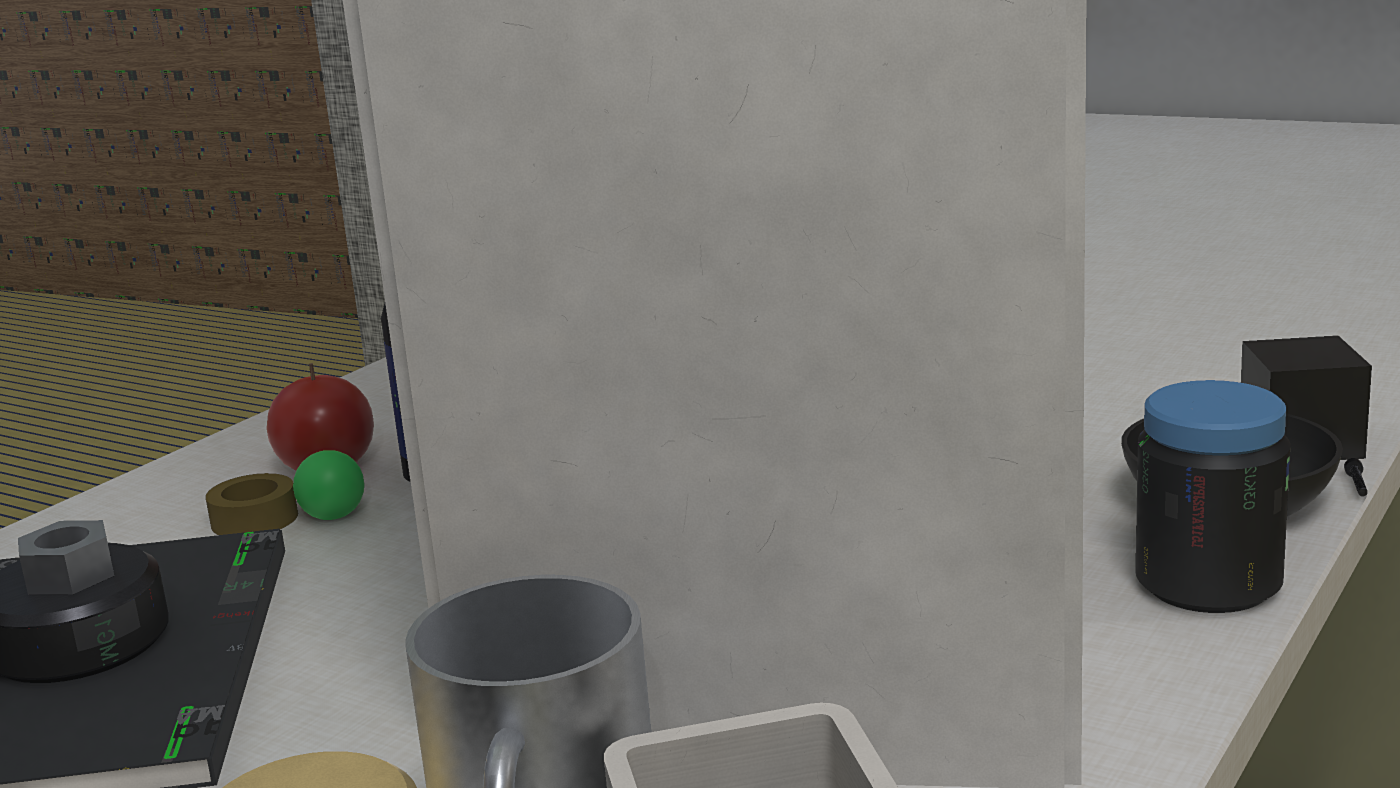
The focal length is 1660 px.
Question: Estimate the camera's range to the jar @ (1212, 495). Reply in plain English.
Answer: I'd estimate 0.748 m.

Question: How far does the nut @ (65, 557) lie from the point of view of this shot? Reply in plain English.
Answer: Close to 0.760 m.

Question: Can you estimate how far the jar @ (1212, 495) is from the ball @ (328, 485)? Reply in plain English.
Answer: It comes to 0.475 m.

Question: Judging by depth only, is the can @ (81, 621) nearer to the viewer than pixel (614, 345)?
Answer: Nope

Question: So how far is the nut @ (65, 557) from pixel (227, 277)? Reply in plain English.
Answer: That's roughly 4.072 m.

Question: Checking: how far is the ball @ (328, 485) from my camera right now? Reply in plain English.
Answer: Roughly 0.930 m.

